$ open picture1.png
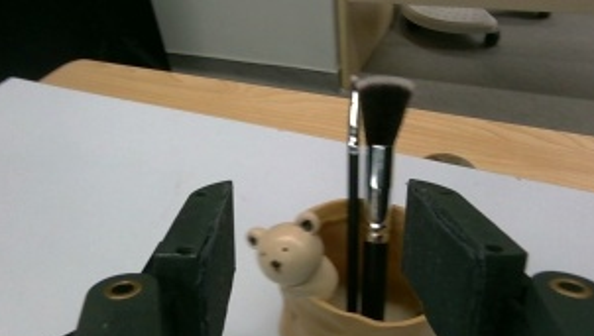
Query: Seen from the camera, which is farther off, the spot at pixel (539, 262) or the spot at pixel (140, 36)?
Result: the spot at pixel (140, 36)
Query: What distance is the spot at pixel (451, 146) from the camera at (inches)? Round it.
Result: about 15 inches
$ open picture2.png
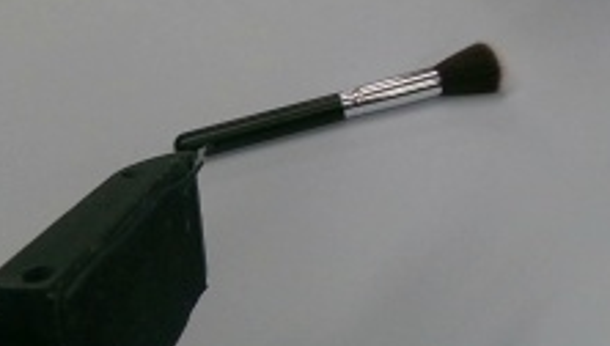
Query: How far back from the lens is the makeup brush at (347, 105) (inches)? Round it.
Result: about 10 inches
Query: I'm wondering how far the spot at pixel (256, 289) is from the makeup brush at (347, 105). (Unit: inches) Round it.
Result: about 4 inches
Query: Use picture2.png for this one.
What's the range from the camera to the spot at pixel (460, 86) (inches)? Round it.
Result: about 10 inches
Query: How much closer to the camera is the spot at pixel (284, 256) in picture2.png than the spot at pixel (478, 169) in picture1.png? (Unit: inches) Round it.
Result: 4 inches
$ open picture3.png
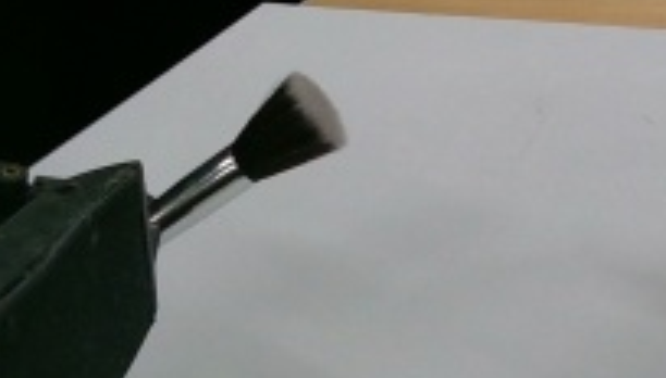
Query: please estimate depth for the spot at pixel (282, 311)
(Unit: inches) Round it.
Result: about 14 inches
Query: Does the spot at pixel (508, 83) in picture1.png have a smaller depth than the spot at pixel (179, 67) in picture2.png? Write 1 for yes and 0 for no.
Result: 0
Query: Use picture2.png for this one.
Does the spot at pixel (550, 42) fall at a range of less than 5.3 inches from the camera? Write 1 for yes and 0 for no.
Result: 0
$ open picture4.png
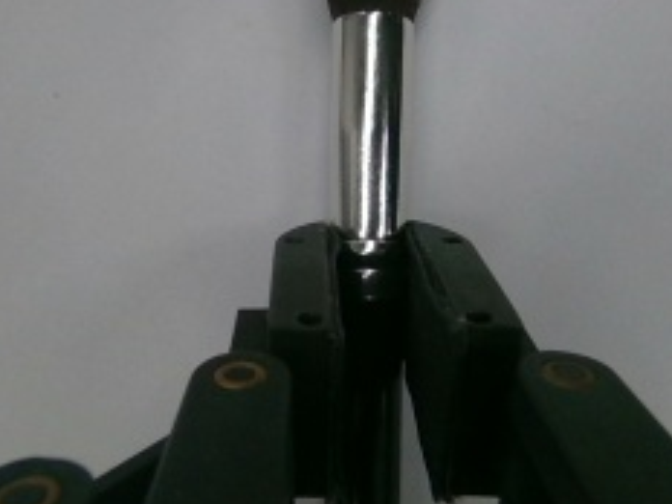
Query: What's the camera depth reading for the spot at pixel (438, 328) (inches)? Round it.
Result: about 3 inches
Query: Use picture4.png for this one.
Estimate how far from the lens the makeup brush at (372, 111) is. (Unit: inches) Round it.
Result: about 3 inches
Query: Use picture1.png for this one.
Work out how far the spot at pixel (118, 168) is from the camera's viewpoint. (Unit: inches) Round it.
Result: about 15 inches
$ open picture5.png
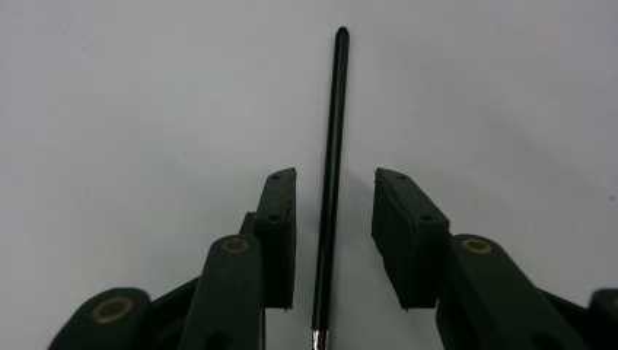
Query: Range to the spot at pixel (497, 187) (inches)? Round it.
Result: about 5 inches
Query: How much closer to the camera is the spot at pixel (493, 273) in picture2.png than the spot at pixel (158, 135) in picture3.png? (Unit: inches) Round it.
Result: 13 inches
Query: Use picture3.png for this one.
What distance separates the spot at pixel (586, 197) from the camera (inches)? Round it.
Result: about 13 inches
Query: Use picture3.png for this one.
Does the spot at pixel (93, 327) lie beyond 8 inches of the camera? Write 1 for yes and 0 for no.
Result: 0
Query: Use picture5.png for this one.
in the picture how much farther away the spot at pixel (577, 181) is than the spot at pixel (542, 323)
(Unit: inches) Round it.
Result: about 3 inches
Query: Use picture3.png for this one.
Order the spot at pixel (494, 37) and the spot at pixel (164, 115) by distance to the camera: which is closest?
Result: the spot at pixel (494, 37)
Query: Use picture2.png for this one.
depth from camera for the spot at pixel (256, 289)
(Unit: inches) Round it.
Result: about 9 inches
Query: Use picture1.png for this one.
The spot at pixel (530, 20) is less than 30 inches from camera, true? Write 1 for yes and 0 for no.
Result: 0
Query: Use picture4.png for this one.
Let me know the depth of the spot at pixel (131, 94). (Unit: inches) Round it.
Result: about 4 inches
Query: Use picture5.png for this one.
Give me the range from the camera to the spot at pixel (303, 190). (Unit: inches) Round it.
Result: about 5 inches
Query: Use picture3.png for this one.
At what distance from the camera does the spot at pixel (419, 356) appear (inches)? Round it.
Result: about 12 inches
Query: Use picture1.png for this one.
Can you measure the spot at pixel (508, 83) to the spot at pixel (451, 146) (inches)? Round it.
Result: about 52 inches
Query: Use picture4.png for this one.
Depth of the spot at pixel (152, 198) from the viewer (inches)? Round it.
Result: about 4 inches
